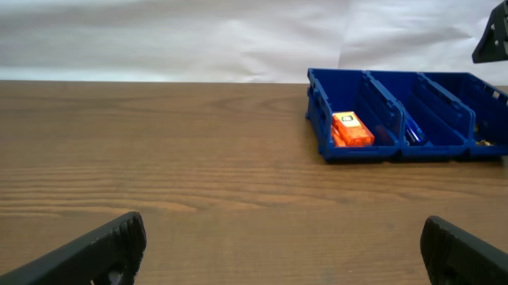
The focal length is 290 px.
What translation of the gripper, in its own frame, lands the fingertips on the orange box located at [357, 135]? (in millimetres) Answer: Right: 89 millimeters, down: 109 millimeters and forward: 274 millimeters
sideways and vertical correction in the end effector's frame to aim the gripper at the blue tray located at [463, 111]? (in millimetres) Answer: Right: 235 millimeters and down: 82 millimeters
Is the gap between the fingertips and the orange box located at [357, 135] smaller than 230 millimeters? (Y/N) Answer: N
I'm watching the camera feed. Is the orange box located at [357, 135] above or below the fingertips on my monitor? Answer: Above
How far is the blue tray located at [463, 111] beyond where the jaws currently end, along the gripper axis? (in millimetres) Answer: 303 millimeters
